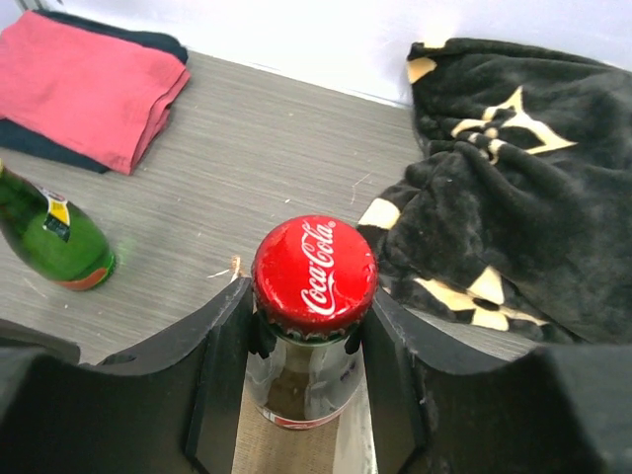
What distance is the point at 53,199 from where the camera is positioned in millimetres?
322

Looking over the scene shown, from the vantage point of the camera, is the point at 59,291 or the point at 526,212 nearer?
the point at 526,212

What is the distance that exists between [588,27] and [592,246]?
28.2cm

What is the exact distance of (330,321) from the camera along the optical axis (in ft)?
0.343

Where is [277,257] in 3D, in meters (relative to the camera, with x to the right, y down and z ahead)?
(-0.010, 0.005, 0.116)

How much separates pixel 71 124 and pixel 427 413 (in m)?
0.533

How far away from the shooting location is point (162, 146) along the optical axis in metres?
0.505

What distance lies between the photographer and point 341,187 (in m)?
0.495

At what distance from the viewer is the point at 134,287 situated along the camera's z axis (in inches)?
16.35

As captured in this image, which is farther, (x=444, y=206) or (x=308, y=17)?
(x=308, y=17)

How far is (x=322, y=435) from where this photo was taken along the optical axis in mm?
361

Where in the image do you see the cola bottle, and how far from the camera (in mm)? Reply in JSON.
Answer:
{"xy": [315, 272], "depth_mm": 112}

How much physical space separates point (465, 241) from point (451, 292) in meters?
0.067

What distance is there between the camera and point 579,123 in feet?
1.308

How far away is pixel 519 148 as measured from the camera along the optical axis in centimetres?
39.5

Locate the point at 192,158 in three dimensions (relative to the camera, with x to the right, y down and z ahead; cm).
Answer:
(-15.3, -10.7, 49.9)

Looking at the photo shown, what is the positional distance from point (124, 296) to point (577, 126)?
508 mm
